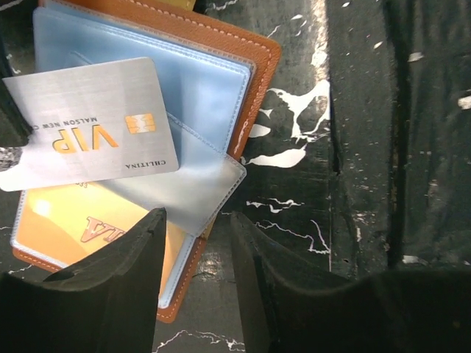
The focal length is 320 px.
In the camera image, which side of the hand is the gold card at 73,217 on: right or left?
left

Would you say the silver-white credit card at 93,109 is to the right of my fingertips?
no

